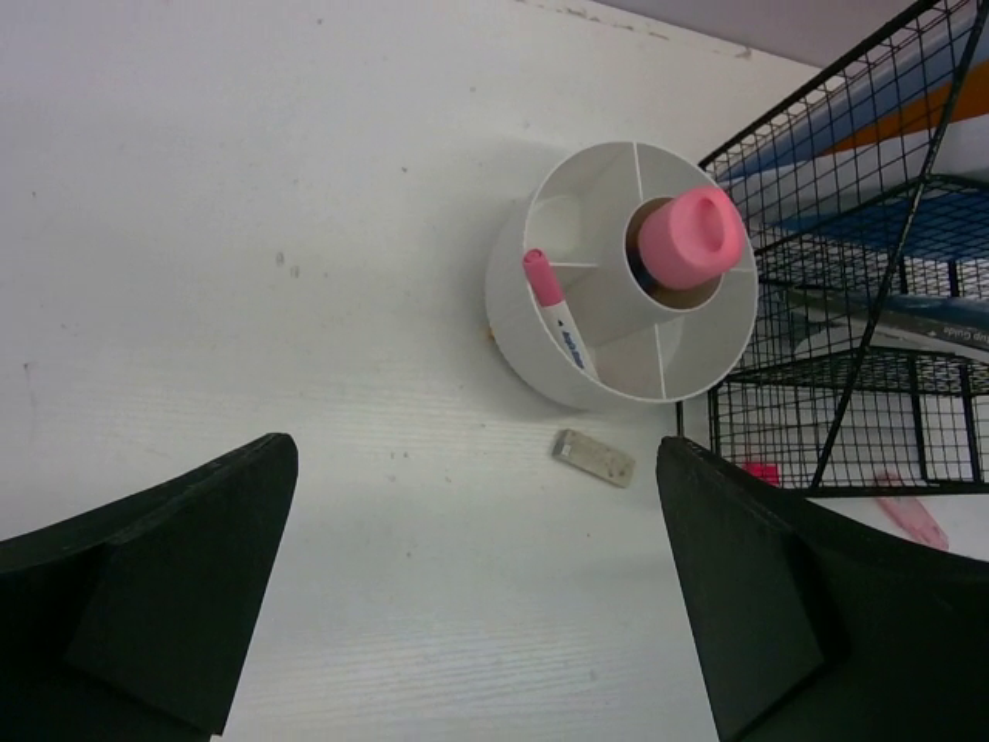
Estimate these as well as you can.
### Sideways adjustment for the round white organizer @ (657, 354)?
Right: 3.6 inches.

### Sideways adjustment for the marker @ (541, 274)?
Right: 1.1 inches.

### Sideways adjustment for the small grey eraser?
Right: 2.2 inches.

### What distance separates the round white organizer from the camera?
12.6 inches.

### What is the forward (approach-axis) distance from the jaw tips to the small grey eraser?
5.1 inches.

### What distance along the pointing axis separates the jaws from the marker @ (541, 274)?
5.7 inches.

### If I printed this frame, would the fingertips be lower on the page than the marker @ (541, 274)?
Yes.

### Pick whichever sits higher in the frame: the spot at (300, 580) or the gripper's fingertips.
The gripper's fingertips.

